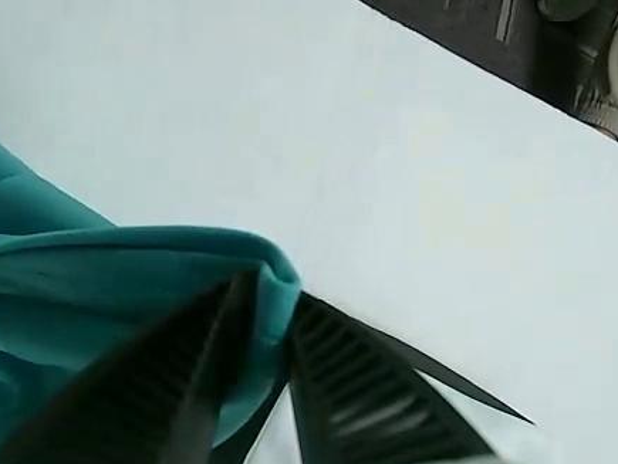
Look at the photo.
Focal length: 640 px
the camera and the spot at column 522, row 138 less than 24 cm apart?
No.
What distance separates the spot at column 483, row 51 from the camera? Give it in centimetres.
Around 139.3 cm.
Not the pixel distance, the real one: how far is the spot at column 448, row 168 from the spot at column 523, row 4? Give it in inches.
About 49.7 in.
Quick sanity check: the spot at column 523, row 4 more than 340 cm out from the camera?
No.
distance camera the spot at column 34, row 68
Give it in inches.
It's roughly 11.9 in from the lens.
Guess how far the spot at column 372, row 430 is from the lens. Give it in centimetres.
Approximately 9.2 cm.
